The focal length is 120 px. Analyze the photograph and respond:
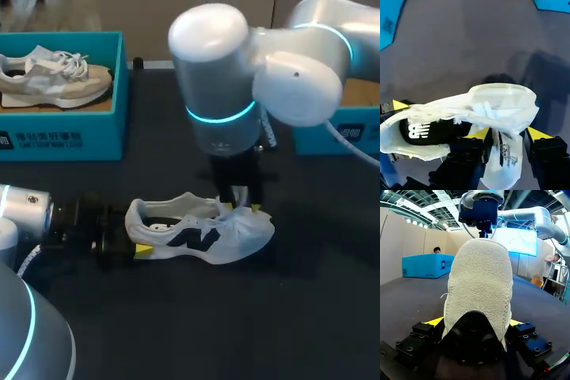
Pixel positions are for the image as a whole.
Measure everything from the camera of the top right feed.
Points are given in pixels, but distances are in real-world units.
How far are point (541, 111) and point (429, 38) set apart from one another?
299mm

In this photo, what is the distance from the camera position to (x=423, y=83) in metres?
0.236

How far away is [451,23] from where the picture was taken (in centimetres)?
22.8

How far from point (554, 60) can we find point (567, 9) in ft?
0.573

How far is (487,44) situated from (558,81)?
0.178 meters

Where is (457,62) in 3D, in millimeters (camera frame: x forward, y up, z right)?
(227, 64, -38)

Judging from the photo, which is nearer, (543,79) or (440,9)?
(543,79)

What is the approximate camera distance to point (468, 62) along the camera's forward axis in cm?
22.5

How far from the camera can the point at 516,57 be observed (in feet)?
0.704

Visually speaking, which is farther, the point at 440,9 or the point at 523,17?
the point at 440,9

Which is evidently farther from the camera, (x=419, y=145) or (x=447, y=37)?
(x=447, y=37)

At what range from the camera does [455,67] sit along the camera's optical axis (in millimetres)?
228

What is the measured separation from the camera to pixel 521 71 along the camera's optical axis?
21.4cm

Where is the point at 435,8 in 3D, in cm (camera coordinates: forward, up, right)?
(23.2, 21.6, -12.4)

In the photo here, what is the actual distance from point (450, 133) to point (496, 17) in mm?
257

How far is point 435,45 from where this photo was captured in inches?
9.13

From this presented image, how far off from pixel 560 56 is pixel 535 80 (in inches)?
3.76

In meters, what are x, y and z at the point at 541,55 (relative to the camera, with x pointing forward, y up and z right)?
(0.208, 0.087, 0.139)

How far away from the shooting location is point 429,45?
0.234 m

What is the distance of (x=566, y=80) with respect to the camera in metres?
0.203

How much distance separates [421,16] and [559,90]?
1.311 ft
